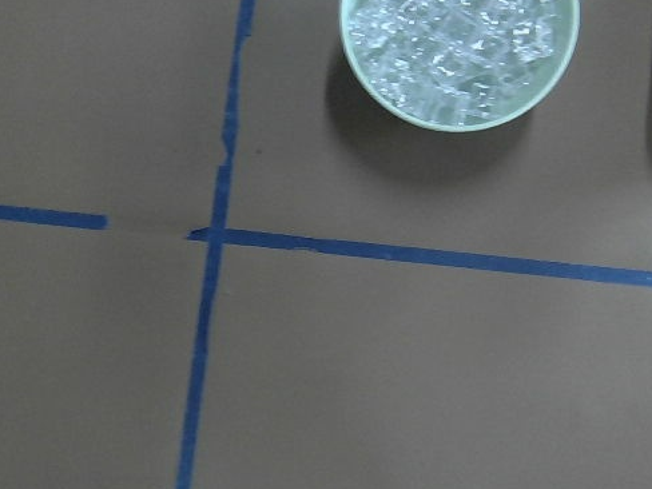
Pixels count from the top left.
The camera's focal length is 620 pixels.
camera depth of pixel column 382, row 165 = 0.400 meters
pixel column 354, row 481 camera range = 0.397 meters
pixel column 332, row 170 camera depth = 0.402 meters
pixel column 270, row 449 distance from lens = 0.400 meters
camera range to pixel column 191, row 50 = 0.409 meters
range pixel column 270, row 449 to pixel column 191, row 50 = 0.264 meters
